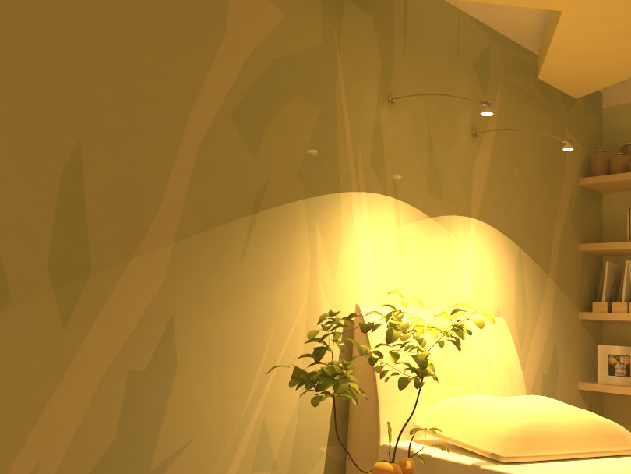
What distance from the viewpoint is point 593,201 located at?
422cm

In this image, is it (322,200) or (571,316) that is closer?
(322,200)

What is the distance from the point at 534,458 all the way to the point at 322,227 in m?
1.12

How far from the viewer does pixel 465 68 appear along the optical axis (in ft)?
11.2

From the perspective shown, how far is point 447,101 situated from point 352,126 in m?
0.68

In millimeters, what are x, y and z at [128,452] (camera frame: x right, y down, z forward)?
(-564, 651, 2132)

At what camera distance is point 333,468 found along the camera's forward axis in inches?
105

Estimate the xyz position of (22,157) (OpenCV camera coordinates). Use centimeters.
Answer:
(-82, -23, 196)

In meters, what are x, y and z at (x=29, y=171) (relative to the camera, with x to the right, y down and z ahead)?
(-0.81, -0.18, 1.97)

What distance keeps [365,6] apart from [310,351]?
1.48 meters

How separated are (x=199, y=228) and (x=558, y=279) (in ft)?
7.74

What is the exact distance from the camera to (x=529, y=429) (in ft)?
7.82

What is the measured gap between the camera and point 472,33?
3.46m

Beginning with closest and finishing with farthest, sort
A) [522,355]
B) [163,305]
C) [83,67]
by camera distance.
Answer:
[83,67], [163,305], [522,355]

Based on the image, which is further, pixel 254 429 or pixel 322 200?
pixel 322 200

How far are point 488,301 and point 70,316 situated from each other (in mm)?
2090

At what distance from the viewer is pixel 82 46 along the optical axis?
210cm

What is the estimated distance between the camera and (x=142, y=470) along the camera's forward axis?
2.16 metres

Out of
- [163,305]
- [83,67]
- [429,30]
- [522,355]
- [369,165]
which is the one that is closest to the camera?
[83,67]

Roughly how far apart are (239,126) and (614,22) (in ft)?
5.56

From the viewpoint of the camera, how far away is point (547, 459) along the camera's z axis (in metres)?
2.35

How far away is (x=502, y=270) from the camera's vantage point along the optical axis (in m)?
3.51
